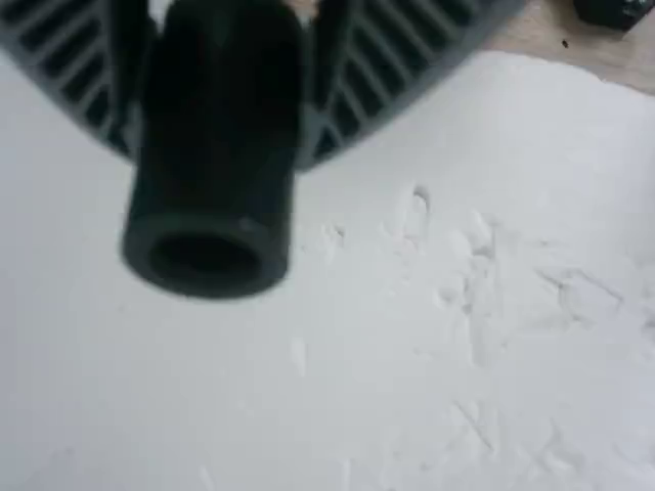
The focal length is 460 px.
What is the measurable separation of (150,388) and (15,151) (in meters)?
0.125

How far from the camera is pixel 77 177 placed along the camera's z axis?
0.207 metres

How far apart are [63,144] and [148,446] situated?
0.495 ft

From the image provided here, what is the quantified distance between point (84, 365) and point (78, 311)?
28 millimetres

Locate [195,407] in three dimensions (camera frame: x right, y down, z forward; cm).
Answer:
(-6.2, 8.4, 23.1)

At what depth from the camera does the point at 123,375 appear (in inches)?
8.95

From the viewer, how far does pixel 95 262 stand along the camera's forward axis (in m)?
0.216

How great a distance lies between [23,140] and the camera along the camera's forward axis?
20.2 cm

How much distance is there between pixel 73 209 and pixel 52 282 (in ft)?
0.121

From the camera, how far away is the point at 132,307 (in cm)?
22.0

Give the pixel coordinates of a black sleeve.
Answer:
(213, 194)

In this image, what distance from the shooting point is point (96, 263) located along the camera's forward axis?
0.216 metres

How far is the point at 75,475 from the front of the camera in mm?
237

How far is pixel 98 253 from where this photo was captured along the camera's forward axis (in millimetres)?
215

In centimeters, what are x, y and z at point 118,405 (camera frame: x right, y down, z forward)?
(-10.0, 8.3, 23.0)
